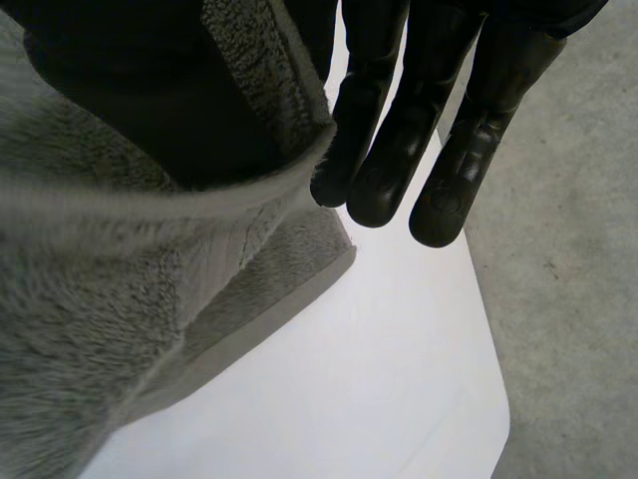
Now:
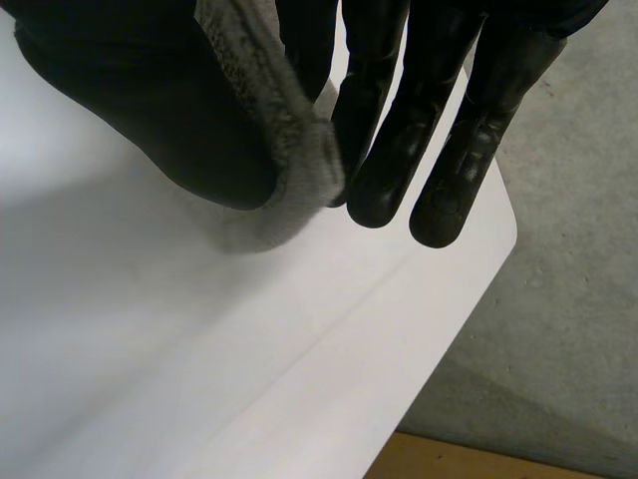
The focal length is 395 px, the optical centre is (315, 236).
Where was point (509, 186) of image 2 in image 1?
[504, 364]
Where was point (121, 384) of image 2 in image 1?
out of view
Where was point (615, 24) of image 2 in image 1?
[626, 222]
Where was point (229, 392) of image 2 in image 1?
out of view
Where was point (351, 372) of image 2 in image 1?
out of view
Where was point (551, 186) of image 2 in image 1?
[551, 374]
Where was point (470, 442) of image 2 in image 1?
out of view
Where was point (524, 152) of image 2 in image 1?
[523, 330]
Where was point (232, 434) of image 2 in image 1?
out of view
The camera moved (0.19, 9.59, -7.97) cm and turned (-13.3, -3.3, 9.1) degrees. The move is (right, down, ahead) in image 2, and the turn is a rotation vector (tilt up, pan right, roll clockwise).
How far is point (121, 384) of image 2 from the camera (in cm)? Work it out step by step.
Match in image 1: out of view, so can't triangulate
Depth ~ 23.5 cm
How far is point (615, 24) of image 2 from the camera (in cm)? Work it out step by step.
Match in image 1: (626, 222)
Lens distortion: small
Without the rotation = (626, 222) rotated by (13.3, 3.3, -9.1) degrees = (668, 68)
Shift in x = 668 - 615 = 53 px
Pixels from centre = 668 - 315 = 353 px
Depth = (focal length * move right - pixels from centre * move ahead) / shift = (395 * 0.19 - 353 * (-7.97)) / 53 = (75.05 - (-2813.41)) / 53 = 2888.46 / 53 = 54.5 cm
